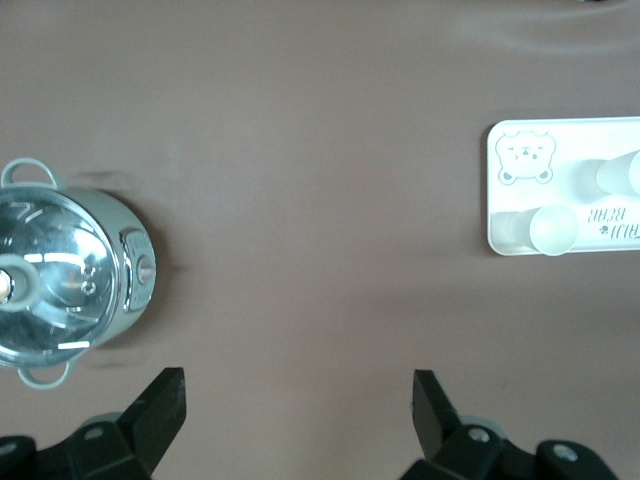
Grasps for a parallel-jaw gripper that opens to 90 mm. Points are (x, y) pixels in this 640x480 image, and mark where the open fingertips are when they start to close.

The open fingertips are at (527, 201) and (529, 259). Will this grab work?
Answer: Yes

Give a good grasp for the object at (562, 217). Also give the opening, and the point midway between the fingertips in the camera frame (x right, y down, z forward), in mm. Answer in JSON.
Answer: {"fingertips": [[539, 258], [546, 199]], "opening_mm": 90, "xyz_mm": [339, -24, 594]}

